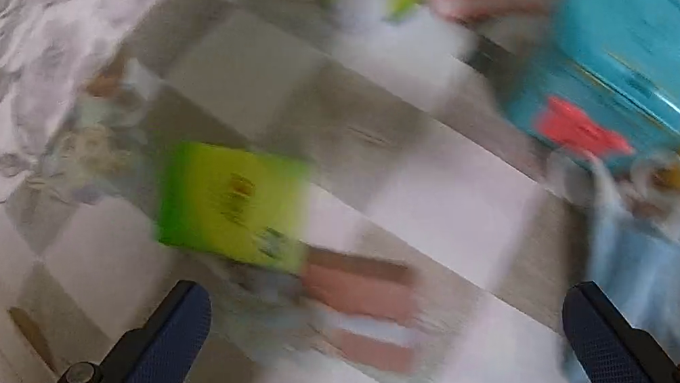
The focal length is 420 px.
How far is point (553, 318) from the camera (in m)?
0.17
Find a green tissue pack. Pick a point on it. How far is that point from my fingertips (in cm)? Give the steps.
Where the fingertips would meet: pixel (383, 273), depth ≈ 13.1 cm
Green tissue pack: pixel (229, 203), depth ≈ 16.0 cm
Ahead = object depth − fingertip depth = 16.0 − 13.1 = 2.9 cm
Right of the fingertips ≈ -6.2 cm
Down from the fingertips ≈ -2.0 cm
Straight-line distance = √(ahead² + right² + down²) = √(2.9² + (-6.2)² + (-2.0)²) = 7.1 cm
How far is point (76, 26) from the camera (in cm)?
19.9
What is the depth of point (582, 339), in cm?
9.1
